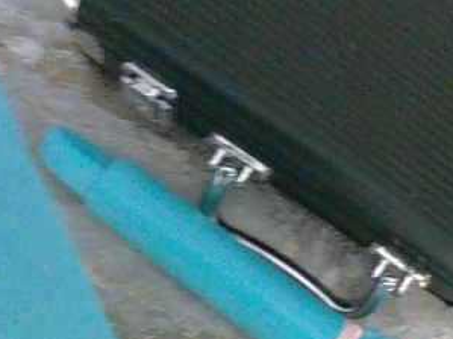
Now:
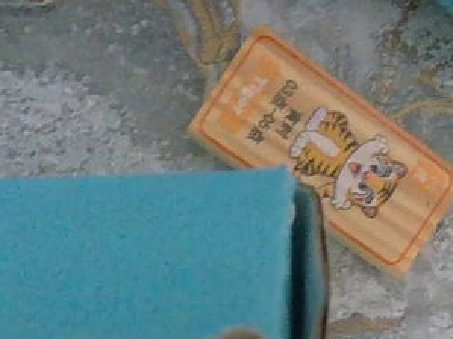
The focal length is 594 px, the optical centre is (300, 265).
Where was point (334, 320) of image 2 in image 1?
out of view
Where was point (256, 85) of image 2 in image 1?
out of view
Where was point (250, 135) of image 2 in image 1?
out of view
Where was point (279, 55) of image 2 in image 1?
out of view
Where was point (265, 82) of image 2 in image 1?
out of view
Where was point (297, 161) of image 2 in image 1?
out of view
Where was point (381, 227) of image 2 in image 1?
out of view
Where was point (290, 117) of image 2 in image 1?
out of view
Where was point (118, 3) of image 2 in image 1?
out of view
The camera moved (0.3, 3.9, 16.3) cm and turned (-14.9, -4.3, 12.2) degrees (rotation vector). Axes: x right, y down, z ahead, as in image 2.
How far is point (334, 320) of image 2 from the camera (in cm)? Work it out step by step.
In image 1: out of view, so can't triangulate
Depth ~ 15.3 cm
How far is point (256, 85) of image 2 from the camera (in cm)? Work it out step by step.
In image 1: out of view, so can't triangulate
Depth ~ 13.0 cm
